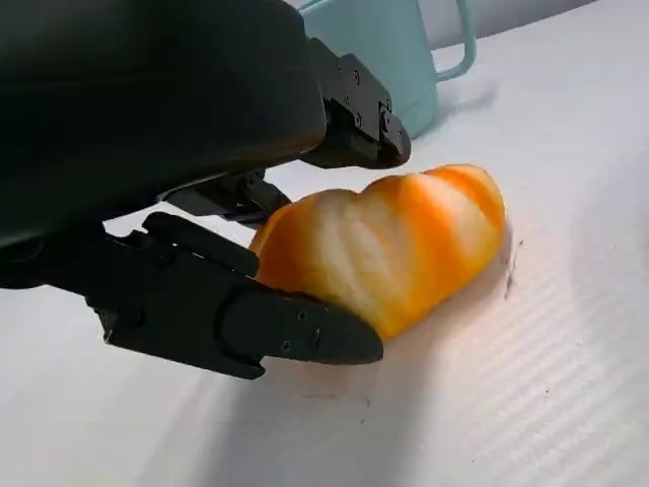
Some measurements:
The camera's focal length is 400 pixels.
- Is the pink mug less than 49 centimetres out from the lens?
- no pink mug in view
- Where in the image can you see the bread?
- (395, 245)
